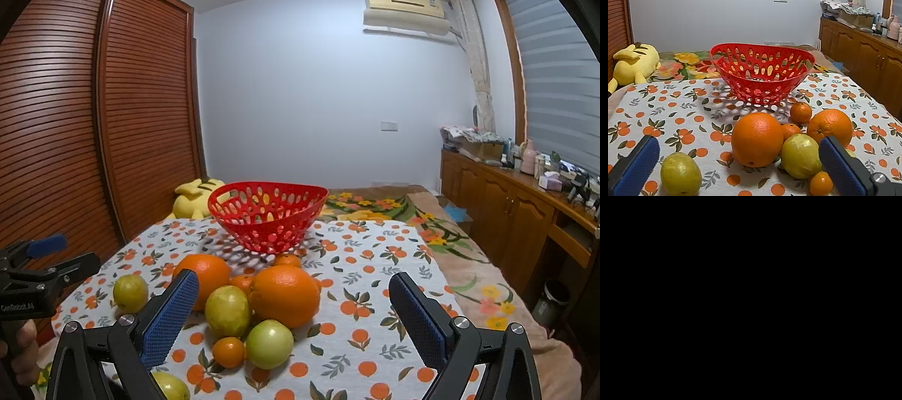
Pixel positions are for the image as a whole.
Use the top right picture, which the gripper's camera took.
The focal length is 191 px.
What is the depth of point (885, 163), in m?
0.25
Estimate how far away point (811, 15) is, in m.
2.26
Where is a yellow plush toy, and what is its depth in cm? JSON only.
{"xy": [635, 63], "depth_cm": 92.6}
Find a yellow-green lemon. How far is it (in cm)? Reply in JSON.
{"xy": [800, 156], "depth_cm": 23.6}
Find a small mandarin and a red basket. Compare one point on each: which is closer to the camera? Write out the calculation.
Small mandarin: at (801, 112), depth: about 35.9 cm
Red basket: at (762, 74), depth: about 54.3 cm
Depths: 35.9 < 54.3
Closer to the camera: small mandarin
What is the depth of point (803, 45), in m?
1.71
